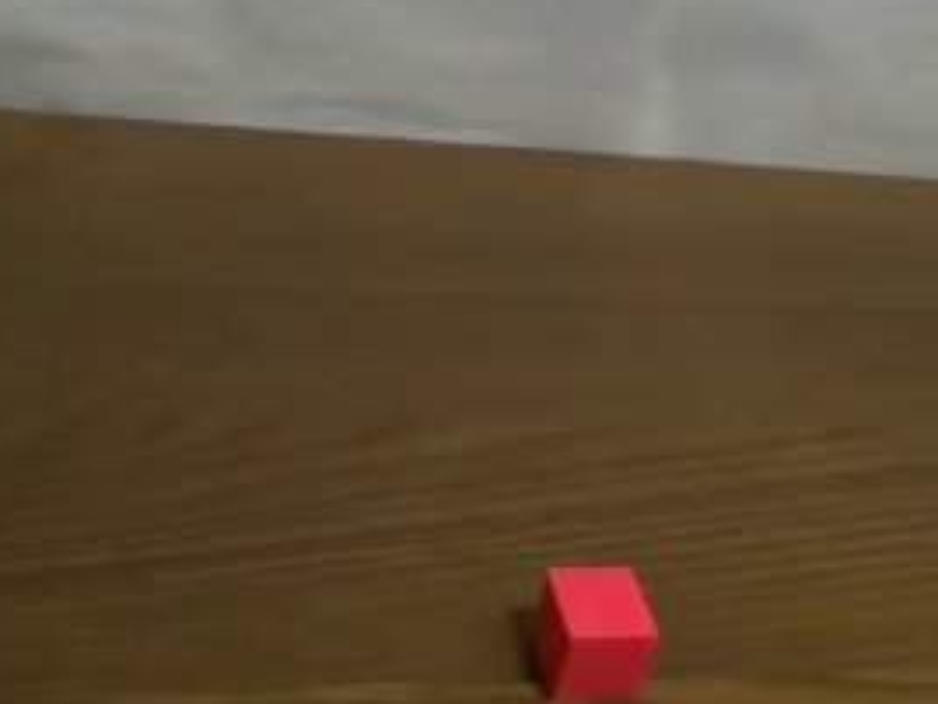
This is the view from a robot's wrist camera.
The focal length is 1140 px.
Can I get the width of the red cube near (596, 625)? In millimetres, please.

about 34 mm

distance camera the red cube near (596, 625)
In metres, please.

about 0.313 m

